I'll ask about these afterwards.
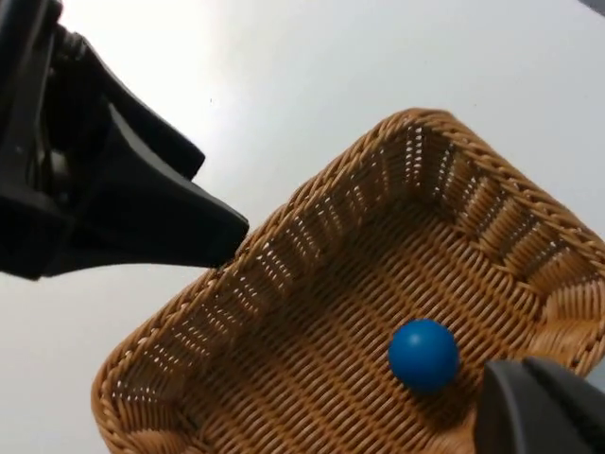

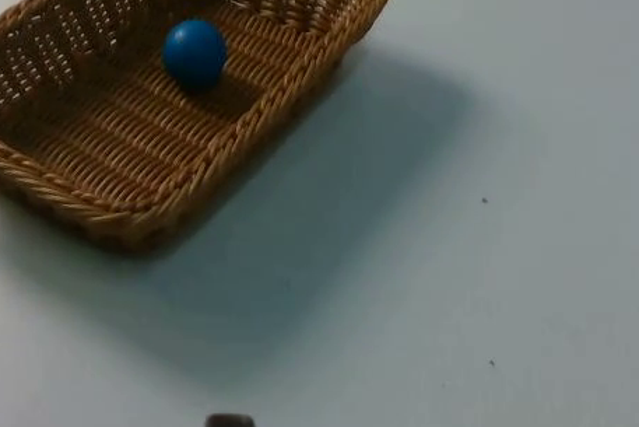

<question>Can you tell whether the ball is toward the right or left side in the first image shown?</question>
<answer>right</answer>
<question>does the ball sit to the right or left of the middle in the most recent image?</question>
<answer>left</answer>
